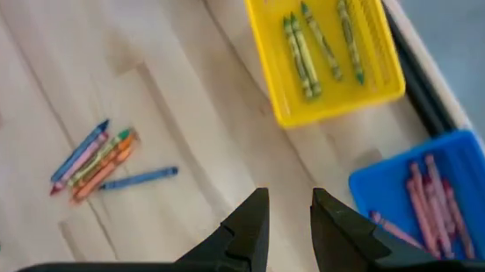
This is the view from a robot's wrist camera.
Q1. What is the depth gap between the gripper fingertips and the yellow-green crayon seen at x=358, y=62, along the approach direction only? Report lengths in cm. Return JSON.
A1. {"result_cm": 21.0}

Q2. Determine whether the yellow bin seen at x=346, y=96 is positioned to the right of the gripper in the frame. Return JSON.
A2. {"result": true}

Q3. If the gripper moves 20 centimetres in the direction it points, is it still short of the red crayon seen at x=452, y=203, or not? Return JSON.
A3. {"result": false}

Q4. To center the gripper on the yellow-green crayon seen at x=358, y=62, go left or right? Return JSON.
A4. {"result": "right"}

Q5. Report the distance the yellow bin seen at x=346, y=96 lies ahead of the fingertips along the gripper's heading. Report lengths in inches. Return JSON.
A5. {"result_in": 8.0}

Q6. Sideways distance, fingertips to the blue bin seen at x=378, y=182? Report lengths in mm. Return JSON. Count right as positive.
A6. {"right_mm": 102}

